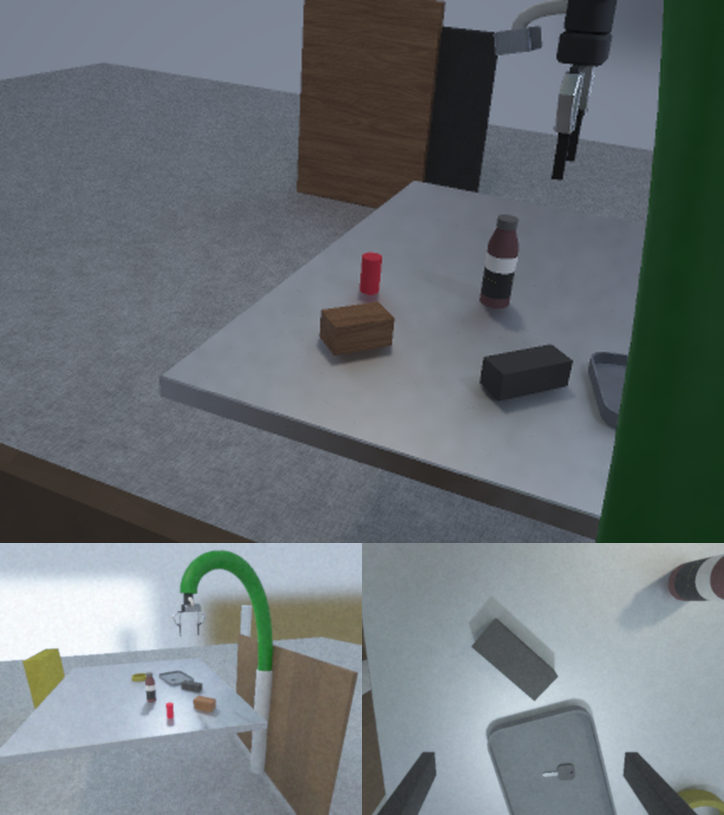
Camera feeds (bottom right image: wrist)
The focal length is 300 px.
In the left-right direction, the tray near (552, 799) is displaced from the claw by 5.1 centimetres right.
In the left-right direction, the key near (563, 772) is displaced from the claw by 6.4 centimetres right.
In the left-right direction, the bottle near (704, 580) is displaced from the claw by 17.7 centimetres right.
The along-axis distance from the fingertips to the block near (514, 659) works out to 23.4 centimetres.
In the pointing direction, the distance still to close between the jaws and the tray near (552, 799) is 27.1 centimetres.
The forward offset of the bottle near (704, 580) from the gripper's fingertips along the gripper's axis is 19.7 centimetres.
